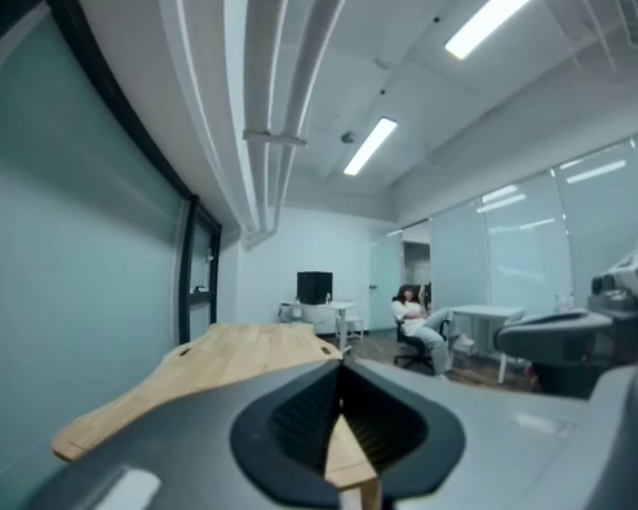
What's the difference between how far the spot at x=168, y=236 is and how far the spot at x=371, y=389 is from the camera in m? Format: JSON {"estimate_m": 1.2}
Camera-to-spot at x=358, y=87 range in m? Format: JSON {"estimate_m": 2.1}
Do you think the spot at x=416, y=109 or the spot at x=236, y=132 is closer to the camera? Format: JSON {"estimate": "spot at x=236, y=132"}
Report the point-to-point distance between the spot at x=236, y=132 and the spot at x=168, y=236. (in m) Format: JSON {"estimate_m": 0.9}
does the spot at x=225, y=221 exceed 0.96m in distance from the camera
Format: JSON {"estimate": true}
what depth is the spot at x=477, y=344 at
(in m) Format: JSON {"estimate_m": 2.2}
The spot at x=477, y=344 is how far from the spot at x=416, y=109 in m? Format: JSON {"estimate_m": 3.7}
